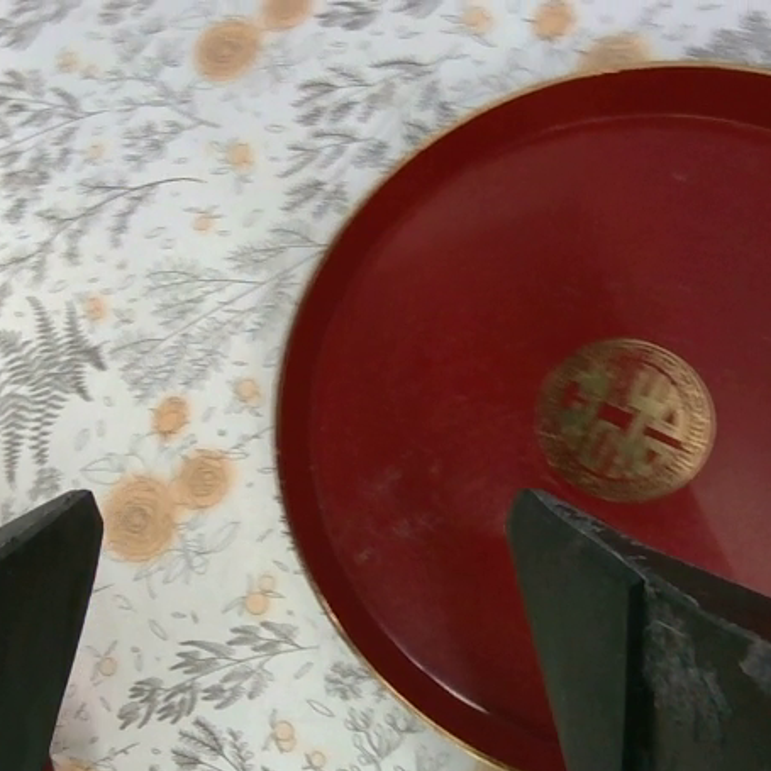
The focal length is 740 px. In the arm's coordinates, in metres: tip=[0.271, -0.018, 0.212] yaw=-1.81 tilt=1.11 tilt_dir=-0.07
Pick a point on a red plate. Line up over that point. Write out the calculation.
Red plate: at (661, 300)
Spot straight below the gripper: (447, 539)
Gap right in the image: about 0.098 m
Gap up in the image: about 0.101 m
Image right, in the arm's axes = (cos(yaw), sin(yaw)) = (cos(-1.81), sin(-1.81)) = (-0.237, -0.972)
Image up, in the arm's axes = (-sin(yaw), cos(yaw)) = (0.972, -0.237)
Move = gap right * image right + gap up * image up = 0.098 * (-0.237, -0.972) + 0.101 * (0.972, -0.237) = (0.075, -0.119) m
Goal = tip + move = (0.271, -0.018) + (0.075, -0.119) = (0.346, -0.137) m
Distance to move = sqrt(0.075^2 + (-0.119)^2) = 0.141 m
Lined up before the move (within 0.02 m)? 0.141 >= 0.02, so no
